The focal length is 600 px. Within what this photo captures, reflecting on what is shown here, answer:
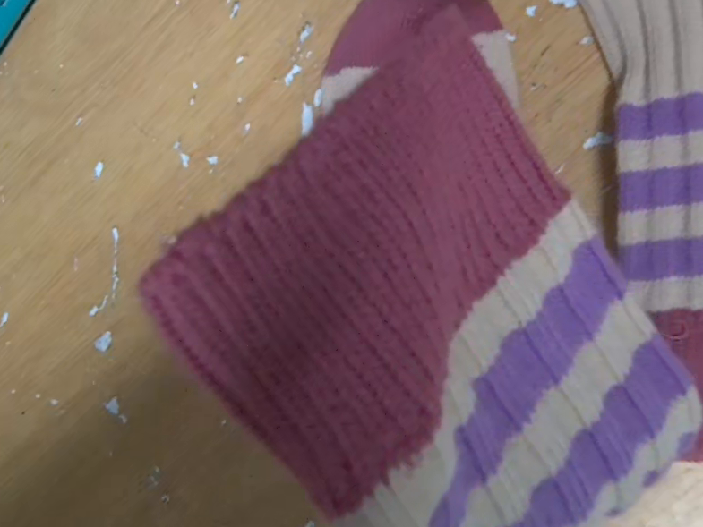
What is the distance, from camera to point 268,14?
0.234 meters

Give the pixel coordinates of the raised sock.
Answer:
(418, 283)

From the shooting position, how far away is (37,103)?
0.272m

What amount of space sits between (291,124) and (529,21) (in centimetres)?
9.3

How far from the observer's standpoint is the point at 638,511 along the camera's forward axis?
0.603 feet

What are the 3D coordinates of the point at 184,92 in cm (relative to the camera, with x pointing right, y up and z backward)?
(-6.6, 6.5, -24.6)

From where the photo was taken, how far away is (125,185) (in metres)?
0.253

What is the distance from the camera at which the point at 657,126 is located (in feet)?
0.583

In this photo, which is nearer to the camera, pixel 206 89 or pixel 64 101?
pixel 206 89

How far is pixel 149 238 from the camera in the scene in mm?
248

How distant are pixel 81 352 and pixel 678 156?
233 millimetres

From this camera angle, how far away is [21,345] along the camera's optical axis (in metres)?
0.267

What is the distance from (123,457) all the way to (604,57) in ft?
0.741

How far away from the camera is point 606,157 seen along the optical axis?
0.620 feet

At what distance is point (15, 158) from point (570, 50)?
235 millimetres

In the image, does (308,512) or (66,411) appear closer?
(308,512)

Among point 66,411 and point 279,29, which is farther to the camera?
point 66,411

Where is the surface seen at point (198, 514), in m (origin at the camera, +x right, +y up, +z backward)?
(-0.056, -0.087, -0.235)
